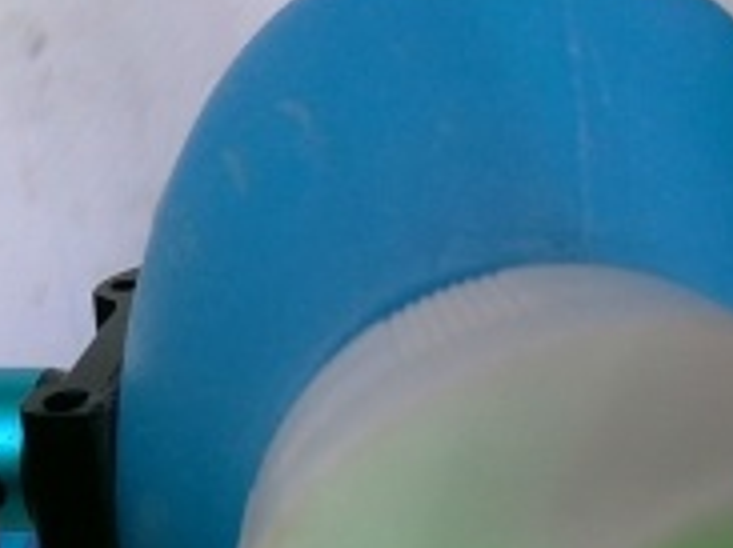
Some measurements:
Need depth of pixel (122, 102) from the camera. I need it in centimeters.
32.9 cm
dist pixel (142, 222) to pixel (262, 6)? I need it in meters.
0.094 m
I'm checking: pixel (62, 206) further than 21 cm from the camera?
yep
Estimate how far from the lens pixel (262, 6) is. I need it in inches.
12.9 in
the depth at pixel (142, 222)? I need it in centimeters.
33.8 cm
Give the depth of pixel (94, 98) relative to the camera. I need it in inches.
12.9 in
